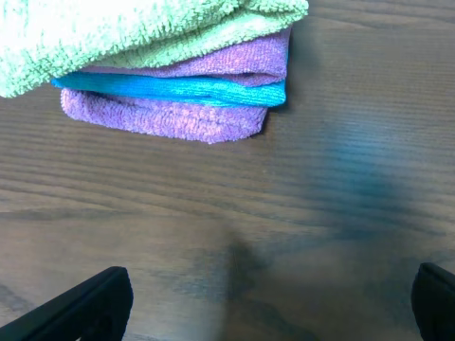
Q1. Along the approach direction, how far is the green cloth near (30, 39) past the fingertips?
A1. Around 7.7 centimetres.

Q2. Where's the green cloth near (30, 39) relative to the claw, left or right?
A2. Left.

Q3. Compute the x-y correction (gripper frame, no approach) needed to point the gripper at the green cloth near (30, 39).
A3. Left: 10.4 centimetres and up: 6.5 centimetres.

